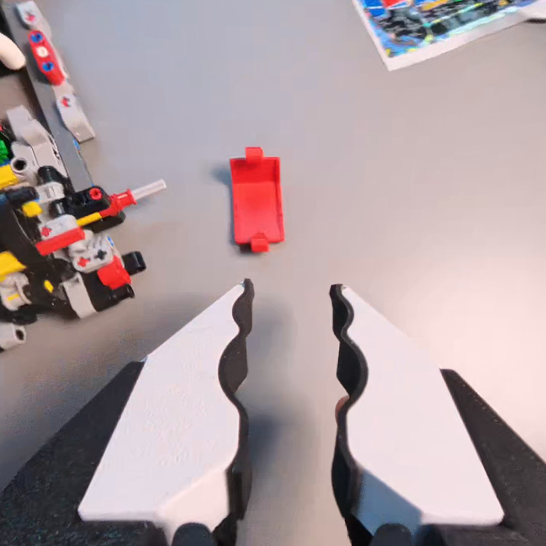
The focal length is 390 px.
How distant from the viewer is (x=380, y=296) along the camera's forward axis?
0.189 metres

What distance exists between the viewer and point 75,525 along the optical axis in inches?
2.28

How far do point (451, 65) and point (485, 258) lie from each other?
0.365ft

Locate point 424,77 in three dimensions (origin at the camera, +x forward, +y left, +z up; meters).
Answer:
(0.223, -0.085, 0.105)

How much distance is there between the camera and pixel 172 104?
0.719ft

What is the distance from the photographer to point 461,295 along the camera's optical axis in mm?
188

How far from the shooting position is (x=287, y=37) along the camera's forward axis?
9.09 inches

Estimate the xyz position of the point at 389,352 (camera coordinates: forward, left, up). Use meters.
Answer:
(0.095, -0.030, -0.021)

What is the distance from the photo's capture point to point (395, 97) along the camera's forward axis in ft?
0.722

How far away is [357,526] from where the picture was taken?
0.510ft

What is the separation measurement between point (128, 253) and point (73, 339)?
4.7 cm

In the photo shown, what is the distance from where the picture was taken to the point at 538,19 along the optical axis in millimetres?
234

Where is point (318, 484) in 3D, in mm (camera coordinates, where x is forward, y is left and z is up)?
(163, -21, -97)

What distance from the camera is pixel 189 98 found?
220 millimetres
